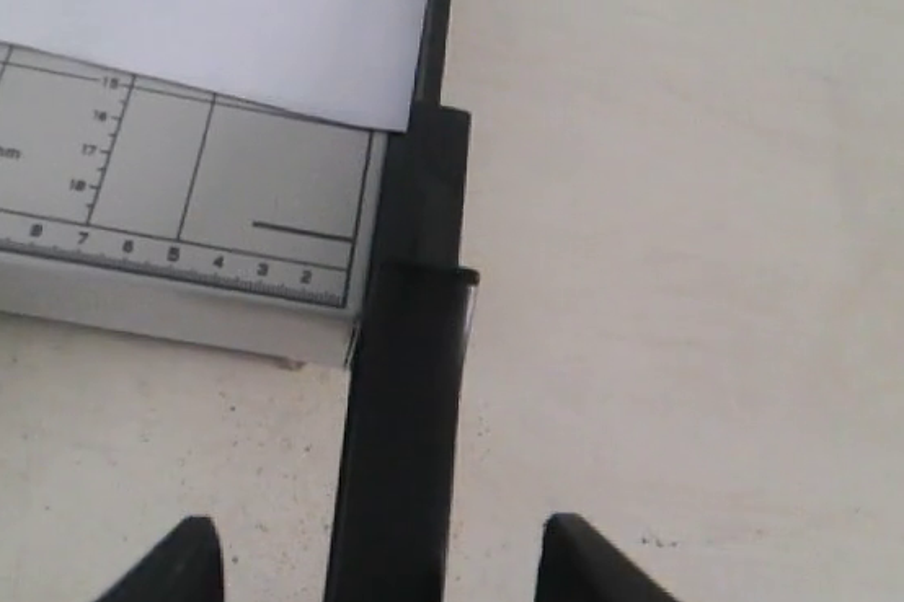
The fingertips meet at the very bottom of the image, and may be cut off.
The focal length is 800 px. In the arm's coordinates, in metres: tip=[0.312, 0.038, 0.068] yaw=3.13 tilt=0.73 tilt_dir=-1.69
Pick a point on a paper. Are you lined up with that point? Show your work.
Paper: at (320, 57)
Spot straight below the gripper: (376, 576)
Offset right in the image: about -0.013 m
Offset up in the image: about 0.136 m
Image right, in the arm's axes = (cos(yaw), sin(yaw)) = (cos(3.13), sin(3.13)) = (-1.000, 0.012)
Image up, in the arm's axes = (-sin(yaw), cos(yaw)) = (-0.012, -1.000)
Move = offset right * image right + offset up * image up = -0.013 * (-1.000, 0.012) + 0.136 * (-0.012, -1.000) = (0.011, -0.136) m
Target = tip + move = (0.312, 0.038) + (0.011, -0.136) = (0.323, -0.098) m
Length of the move = sqrt(0.011^2 + (-0.136)^2) = 0.136 m
Lined up (within 0.02 m)? 0.136 >= 0.02, so no
